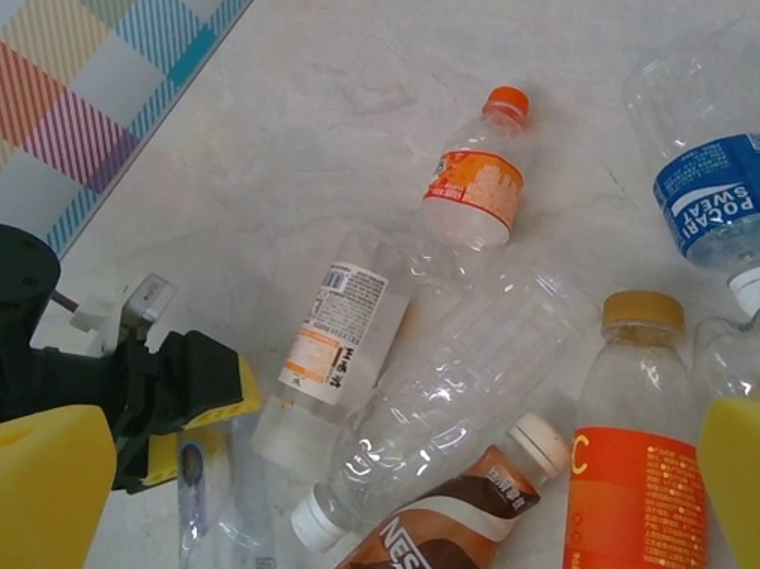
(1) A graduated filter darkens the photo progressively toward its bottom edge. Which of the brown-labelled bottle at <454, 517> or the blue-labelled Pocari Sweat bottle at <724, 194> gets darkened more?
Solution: the brown-labelled bottle
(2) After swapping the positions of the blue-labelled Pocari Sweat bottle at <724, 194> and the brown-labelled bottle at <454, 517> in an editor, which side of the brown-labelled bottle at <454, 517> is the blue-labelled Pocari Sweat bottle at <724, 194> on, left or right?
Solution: left
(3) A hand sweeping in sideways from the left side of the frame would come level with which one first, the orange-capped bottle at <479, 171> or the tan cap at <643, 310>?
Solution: the orange-capped bottle
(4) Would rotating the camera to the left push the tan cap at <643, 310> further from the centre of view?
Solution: yes
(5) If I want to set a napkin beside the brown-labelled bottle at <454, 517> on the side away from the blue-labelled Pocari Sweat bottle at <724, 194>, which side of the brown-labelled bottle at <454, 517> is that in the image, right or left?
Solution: left
